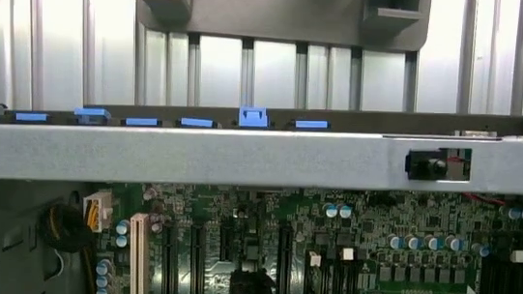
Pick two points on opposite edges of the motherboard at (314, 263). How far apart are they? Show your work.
Real size ≈ 27.2 cm
Endpoints: (98, 247), (479, 276)
Apparent size = √((479 - 98)² + (276 - 247)²) = 382 px
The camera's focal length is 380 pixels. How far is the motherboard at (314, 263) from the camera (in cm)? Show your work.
Distance from the camera = focal length × real size / apparent size = 380 × 27.2 / 382 = 27.1 cm
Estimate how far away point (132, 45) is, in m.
0.28
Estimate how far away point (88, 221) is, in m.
0.24
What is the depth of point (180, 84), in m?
0.28
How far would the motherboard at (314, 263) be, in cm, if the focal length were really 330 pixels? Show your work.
Distance from the camera = focal length × real size / apparent size = 330 × 27.2 / 382 = 23.5 cm
